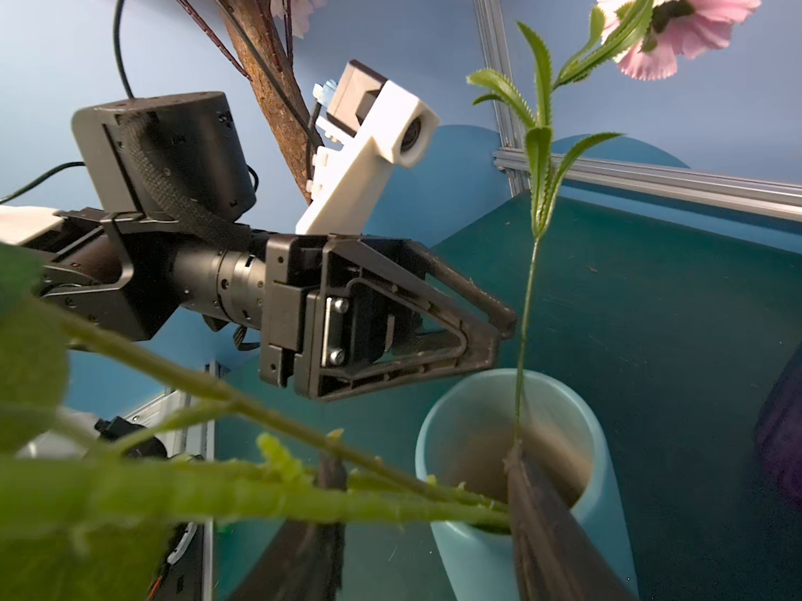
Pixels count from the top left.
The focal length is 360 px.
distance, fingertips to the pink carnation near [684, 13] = 23.7cm
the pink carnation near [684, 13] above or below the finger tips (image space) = above
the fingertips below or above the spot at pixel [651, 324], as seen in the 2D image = below
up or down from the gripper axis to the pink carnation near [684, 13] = up
